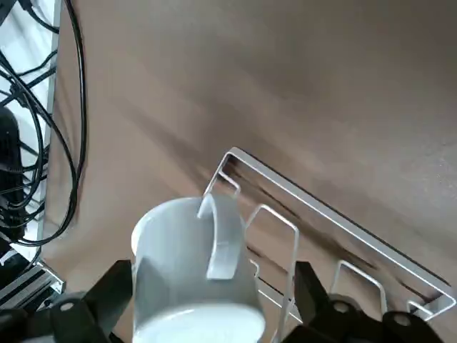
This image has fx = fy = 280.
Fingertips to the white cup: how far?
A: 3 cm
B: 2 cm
A: 3 cm
